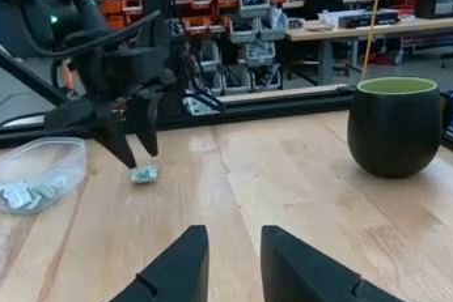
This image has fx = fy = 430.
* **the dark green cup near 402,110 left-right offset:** 21.7 centimeters to the right.
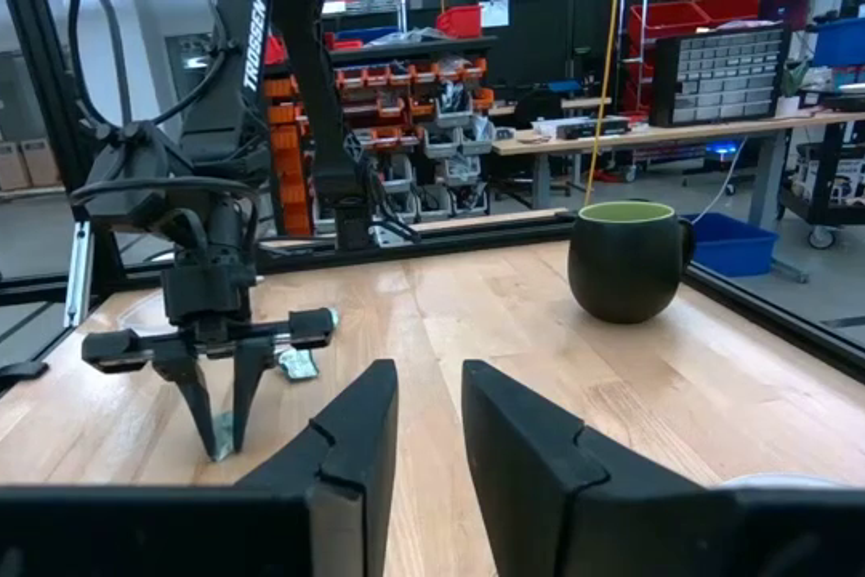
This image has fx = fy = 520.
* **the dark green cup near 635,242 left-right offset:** 22.1 centimeters to the right.
